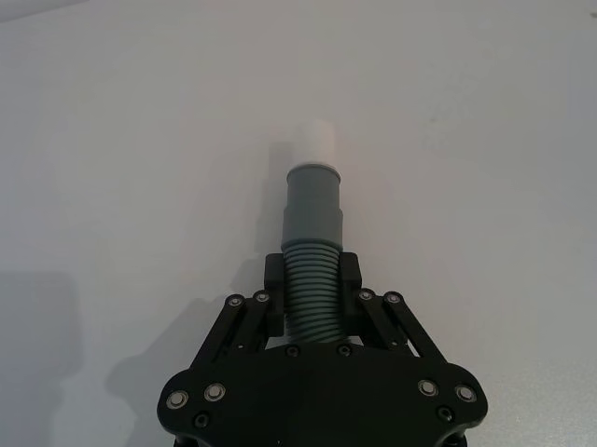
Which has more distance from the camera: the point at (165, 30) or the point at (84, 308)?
That's the point at (165, 30).
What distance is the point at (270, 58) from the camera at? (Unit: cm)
The camera is 24.6 cm from the point at (270, 58).
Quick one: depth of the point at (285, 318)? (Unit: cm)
Around 15.2 cm.
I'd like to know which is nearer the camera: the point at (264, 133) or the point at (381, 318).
The point at (381, 318) is nearer.
